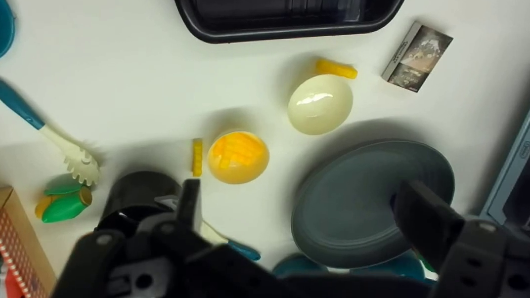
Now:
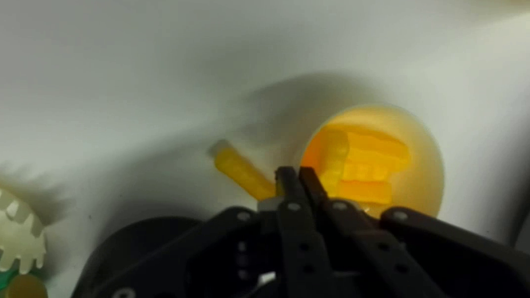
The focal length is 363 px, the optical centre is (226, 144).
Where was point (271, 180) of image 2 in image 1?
[197, 161]
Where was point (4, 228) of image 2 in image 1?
[80, 165]
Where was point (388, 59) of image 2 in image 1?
[248, 121]
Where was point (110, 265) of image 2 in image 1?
[126, 186]
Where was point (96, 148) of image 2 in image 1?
[126, 138]
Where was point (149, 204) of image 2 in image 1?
[143, 164]
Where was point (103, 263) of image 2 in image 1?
[123, 185]
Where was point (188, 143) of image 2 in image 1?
[165, 141]
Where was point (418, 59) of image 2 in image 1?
[259, 123]
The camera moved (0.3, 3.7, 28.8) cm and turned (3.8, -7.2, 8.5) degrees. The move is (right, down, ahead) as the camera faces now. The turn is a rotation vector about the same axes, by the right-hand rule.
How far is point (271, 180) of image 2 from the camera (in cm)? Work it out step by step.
Same point in image 1: (197, 161)
Lens distortion: small
With the camera's turn undone = (197, 161) rotated by (-3.8, 7.2, -8.5) degrees = (247, 186)
Disparity in x = 247 - 271 = -24 px
Pixels from centre = 247 - 226 = 21 px
Depth = (focal length * move right - pixels from centre * move ahead) / disparity = (363 * 0.3 - 21 * 28.8) / (-24) = (108.9 - 604.8) / (-24) = -495.9 / (-24) = 20.7 cm
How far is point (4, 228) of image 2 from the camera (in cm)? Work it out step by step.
Same point in image 1: (80, 165)
Lens distortion: small
With the camera's turn undone = (80, 165) rotated by (-3.8, 7.2, -8.5) degrees = (136, 205)
Disparity in x = 136 - 4 = 132 px
Pixels from centre = 136 - 226 = -90 px
Depth = (focal length * move right - pixels from centre * move ahead) / disparity = (363 * 0.3 - (-90) * 28.8) / 132 = (108.9 - (-2592)) / 132 = 2700.9 / 132 = 20.5 cm
